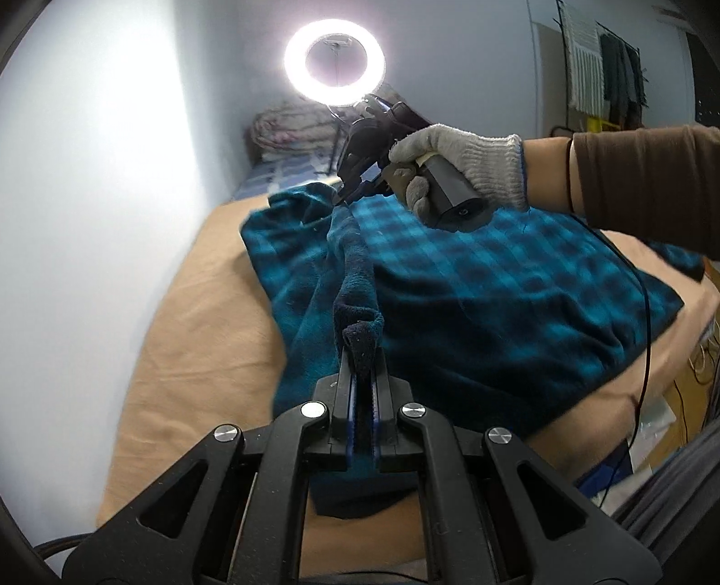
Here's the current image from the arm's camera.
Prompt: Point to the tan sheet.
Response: (x=197, y=324)

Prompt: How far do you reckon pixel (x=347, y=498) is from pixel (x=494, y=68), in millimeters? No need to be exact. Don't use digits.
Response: two thousand five hundred twenty-seven millimetres

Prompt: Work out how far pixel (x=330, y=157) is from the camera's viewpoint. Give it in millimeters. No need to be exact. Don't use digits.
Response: one thousand twenty-one millimetres

